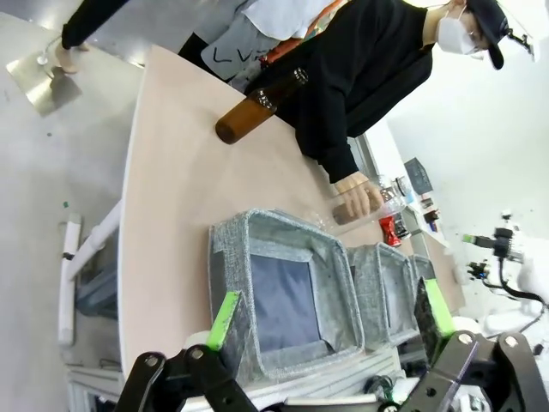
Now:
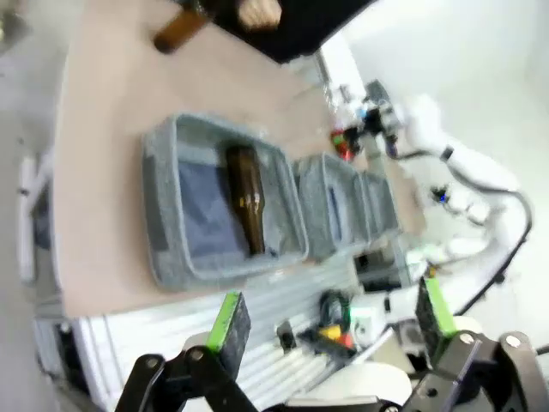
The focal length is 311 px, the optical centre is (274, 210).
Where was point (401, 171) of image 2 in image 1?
[441, 247]
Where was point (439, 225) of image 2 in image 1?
[477, 301]
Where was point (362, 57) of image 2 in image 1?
[399, 135]
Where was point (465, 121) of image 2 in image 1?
[501, 193]
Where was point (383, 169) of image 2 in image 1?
[425, 247]
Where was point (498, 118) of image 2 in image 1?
[533, 186]
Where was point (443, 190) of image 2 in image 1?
[482, 264]
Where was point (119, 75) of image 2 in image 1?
[184, 163]
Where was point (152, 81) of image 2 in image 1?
[215, 171]
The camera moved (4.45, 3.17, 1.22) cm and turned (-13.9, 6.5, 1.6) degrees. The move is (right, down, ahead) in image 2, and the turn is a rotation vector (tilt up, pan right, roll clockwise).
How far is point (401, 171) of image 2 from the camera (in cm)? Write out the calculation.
Match in image 1: (441, 247)
Lens distortion: too large to triangulate
Depth by eye ≈ 228.0 cm
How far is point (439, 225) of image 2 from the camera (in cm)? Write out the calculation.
Match in image 1: (477, 301)
Lens distortion: too large to triangulate
Depth by eye ≈ 301.9 cm
